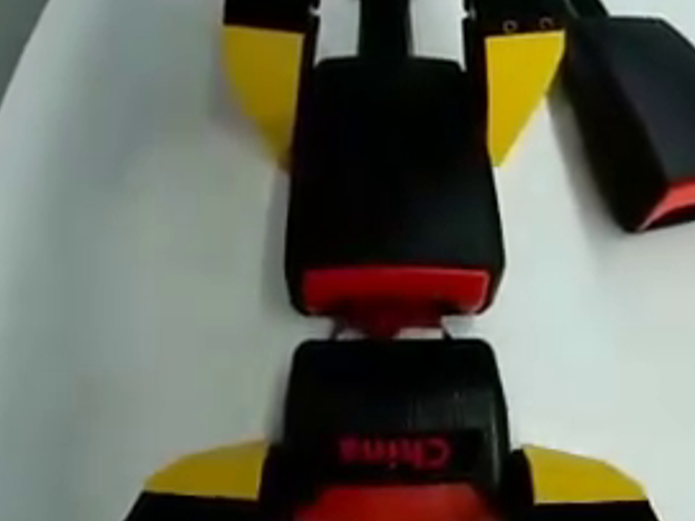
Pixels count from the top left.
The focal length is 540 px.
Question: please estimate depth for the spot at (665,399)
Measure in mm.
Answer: about 140 mm

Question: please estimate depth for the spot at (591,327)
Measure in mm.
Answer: about 149 mm

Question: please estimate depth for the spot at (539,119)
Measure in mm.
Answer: about 176 mm

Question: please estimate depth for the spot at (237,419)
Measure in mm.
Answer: about 142 mm

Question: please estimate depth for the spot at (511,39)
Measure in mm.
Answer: about 130 mm

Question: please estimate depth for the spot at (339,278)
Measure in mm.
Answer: about 129 mm

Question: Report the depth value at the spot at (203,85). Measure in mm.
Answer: about 184 mm

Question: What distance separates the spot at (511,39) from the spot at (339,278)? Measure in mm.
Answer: about 76 mm

